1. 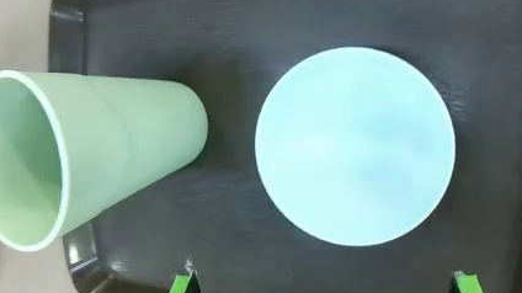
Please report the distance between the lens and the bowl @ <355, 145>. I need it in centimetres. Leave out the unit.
25.7

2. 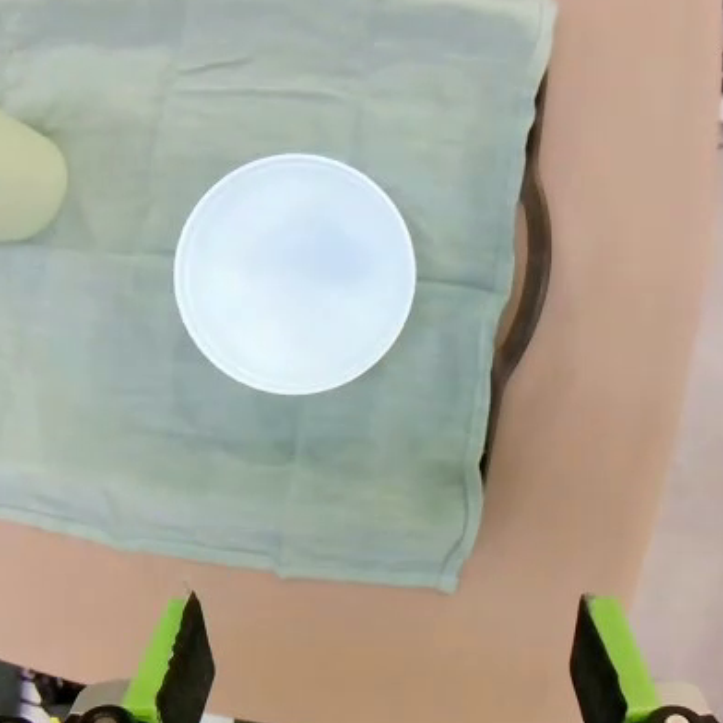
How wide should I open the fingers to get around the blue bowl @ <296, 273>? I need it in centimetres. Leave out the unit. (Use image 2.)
11.4

